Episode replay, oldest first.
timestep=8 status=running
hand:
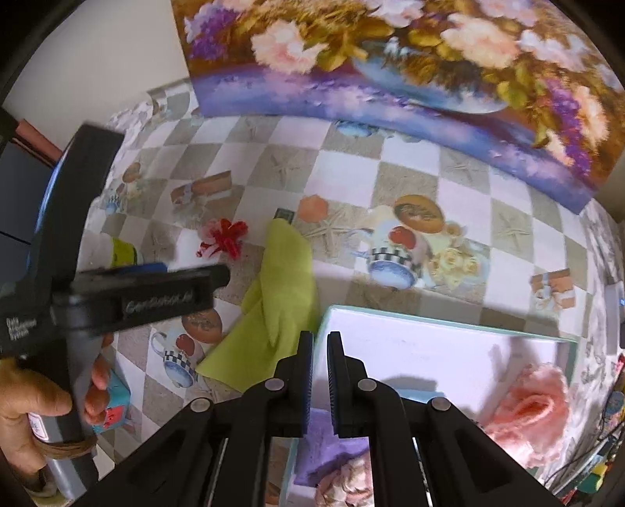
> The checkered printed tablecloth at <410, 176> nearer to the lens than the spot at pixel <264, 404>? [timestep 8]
no
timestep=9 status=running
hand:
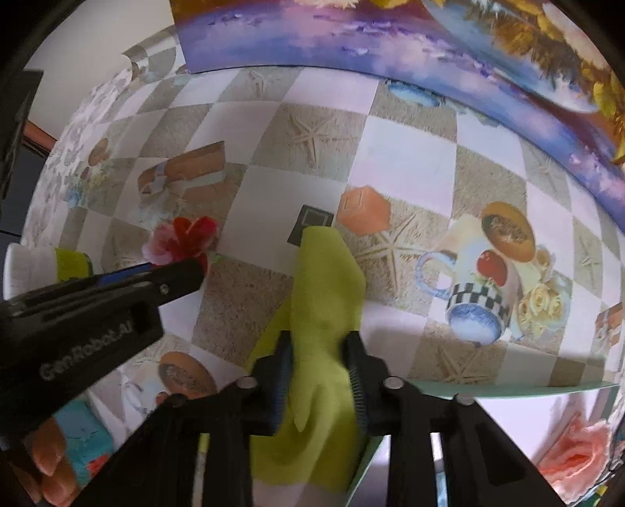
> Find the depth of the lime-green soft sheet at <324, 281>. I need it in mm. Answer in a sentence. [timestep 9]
From the lens, the lime-green soft sheet at <324, 281> is about 120 mm away.
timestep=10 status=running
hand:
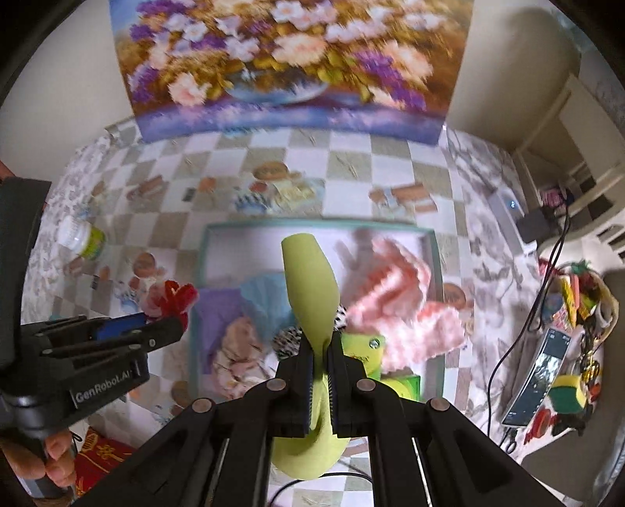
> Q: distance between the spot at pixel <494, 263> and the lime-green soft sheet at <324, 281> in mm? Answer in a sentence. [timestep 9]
Taking depth into account, the spot at pixel <494, 263> and the lime-green soft sheet at <324, 281> are 109 mm apart.
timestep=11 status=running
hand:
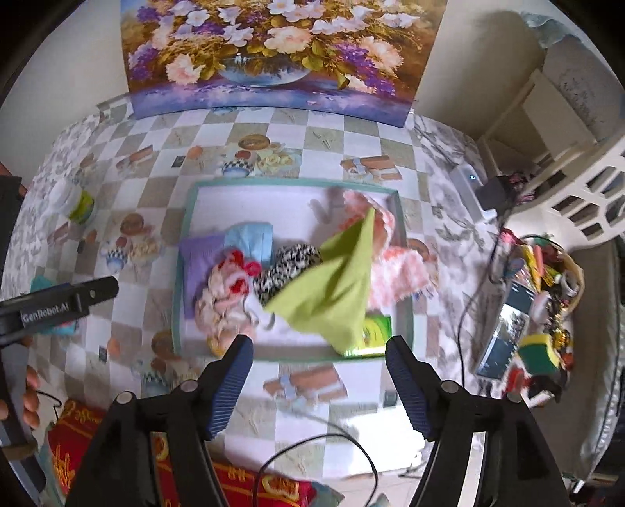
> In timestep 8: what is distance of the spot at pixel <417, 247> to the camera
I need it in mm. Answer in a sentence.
The camera sees the spot at pixel <417, 247> at a depth of 209 mm.
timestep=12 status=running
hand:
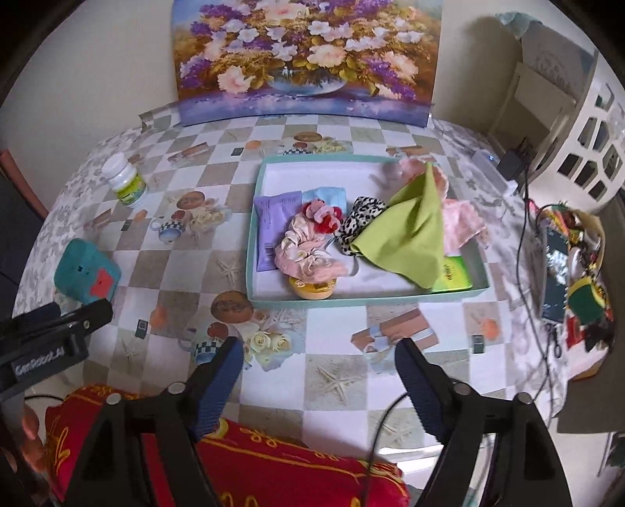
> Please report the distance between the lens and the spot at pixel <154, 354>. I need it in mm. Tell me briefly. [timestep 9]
The depth of the spot at pixel <154, 354> is 140 mm.
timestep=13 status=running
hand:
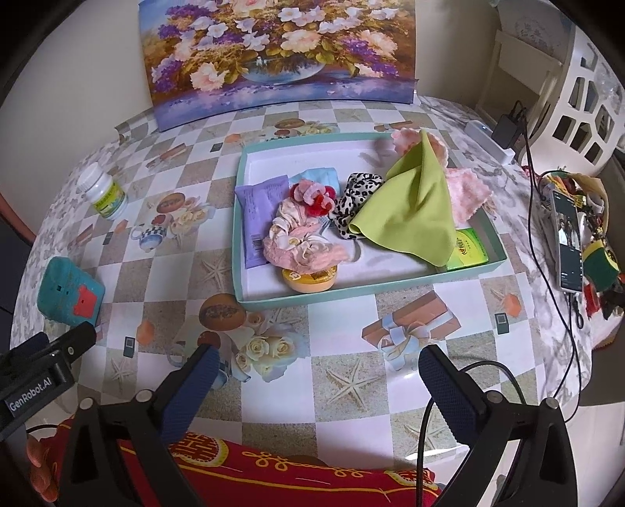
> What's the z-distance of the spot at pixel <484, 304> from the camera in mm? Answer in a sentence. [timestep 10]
Seen from the camera, the spot at pixel <484, 304> lies at a depth of 280 mm.
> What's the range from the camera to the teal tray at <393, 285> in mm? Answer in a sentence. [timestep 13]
The range from the camera to the teal tray at <393, 285> is 212 mm.
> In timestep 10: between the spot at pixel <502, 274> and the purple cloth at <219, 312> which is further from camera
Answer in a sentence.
Between the spot at pixel <502, 274> and the purple cloth at <219, 312>, the greater distance from the camera belongs to the spot at pixel <502, 274>.
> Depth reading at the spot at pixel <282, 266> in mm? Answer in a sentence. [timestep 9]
The spot at pixel <282, 266> is at a depth of 136 mm.
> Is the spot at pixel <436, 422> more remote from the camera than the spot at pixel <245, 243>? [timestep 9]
no
